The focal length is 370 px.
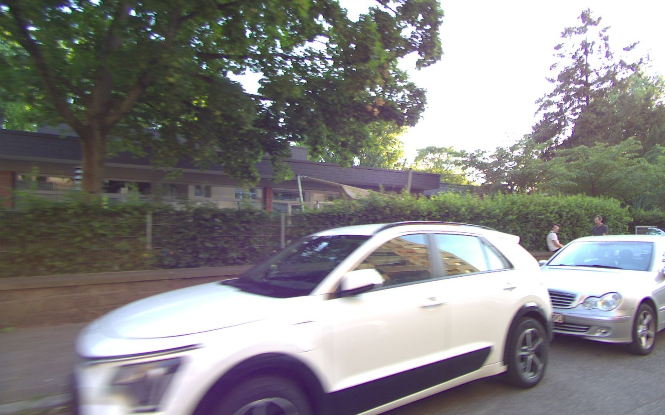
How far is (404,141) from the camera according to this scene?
191ft

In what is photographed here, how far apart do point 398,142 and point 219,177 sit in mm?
47375

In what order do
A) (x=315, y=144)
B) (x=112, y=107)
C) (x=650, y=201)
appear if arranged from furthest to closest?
(x=650, y=201), (x=315, y=144), (x=112, y=107)

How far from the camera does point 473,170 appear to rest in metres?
18.1

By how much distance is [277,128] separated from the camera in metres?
10.1

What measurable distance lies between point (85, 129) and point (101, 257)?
2393 mm

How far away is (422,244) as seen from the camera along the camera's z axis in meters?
3.03

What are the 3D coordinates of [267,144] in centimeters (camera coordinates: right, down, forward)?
(-180, -170, 1042)

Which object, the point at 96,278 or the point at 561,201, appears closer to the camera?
the point at 96,278

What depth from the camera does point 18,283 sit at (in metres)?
5.22

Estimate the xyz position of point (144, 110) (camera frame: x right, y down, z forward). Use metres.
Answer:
(-3.96, -1.95, 7.96)

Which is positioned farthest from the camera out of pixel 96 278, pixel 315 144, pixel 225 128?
pixel 315 144

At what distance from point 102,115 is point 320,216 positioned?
181 inches

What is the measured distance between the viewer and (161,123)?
789 cm

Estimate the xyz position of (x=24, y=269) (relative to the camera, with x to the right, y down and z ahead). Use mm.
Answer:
(-4723, 914, 5782)

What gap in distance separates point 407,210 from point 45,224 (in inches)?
294

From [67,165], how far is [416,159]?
4953 centimetres

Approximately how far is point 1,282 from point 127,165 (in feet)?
27.7

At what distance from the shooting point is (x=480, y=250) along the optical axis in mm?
3511

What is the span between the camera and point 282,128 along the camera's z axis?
9.40 m

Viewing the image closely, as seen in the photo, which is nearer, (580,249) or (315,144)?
(580,249)

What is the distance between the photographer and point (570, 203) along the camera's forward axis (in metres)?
13.2

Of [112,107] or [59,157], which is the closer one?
[112,107]
